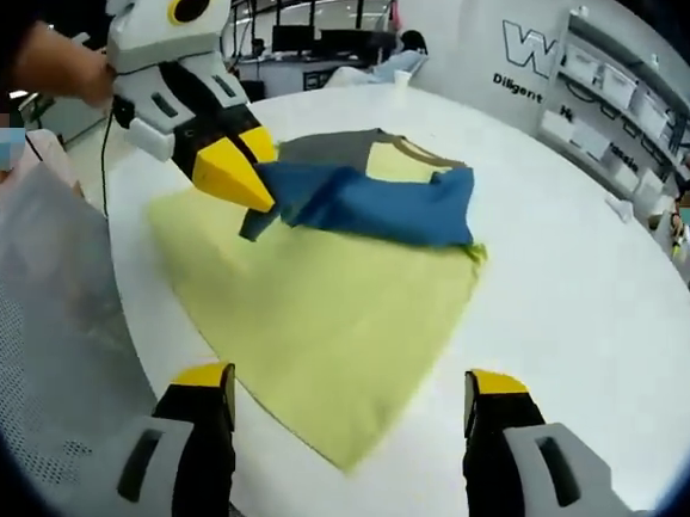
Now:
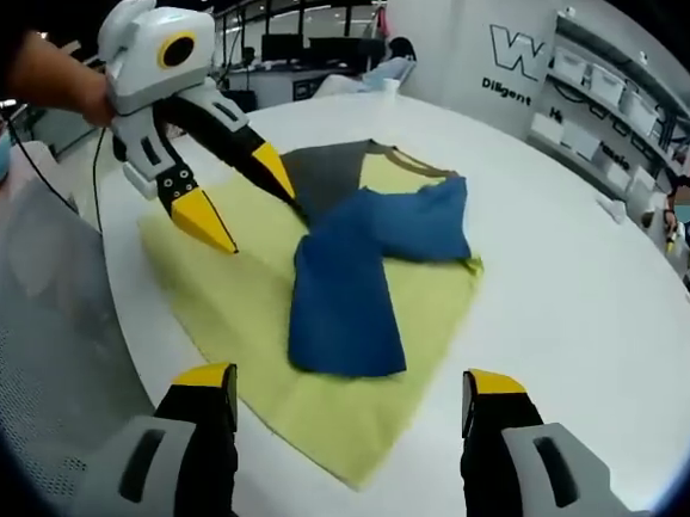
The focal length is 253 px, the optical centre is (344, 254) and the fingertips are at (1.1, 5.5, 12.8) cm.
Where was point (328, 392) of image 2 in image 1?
[325, 375]
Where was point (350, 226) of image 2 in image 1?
[352, 212]
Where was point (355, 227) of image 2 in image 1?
[357, 213]
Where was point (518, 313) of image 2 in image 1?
[521, 304]
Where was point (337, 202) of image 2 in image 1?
[340, 188]
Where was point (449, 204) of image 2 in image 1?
[454, 194]
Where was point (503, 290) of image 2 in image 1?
[506, 280]
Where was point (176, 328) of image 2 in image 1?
[178, 311]
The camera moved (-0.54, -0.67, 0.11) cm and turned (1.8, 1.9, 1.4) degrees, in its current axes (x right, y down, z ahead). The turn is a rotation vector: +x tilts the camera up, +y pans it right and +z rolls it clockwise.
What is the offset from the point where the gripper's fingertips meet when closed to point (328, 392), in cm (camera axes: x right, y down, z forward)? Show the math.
In image 1: (325, 375)
Lens distortion: too large to triangulate
Estimated depth ≈ 15.6 cm
Right of the camera ≈ -1.1 cm
Down from the camera ≈ 9.5 cm
From the fingertips = (right, down, depth) - fingertips = (-1.1, 9.5, 15.6) - (1.1, 5.5, 12.8) = (-2.2, 4.0, 2.8) cm
Between the fingers? no
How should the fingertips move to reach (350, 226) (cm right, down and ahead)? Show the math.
In image 1: (352, 212)
Lens distortion: small
With the camera's turn undone = (352, 212) rotated by (-1.8, -1.9, -1.4) degrees = (343, 220)
Shift in x = 343 - 350 = -7 px, too small to triangulate
Estimated depth ≈ 24.2 cm
Right of the camera = (x - centre x) * depth / focal length = (350 - 344) * 24.2 / 253 = 0.6 cm
Down from the camera = (y - centre y) * depth / focal length = (226 - 254) * 24.2 / 253 = -2.7 cm
From the fingertips = (right, down, depth) - fingertips = (0.6, -2.7, 24.2) - (1.1, 5.5, 12.8) = (-0.5, -8.2, 11.4) cm
Between the fingers? no
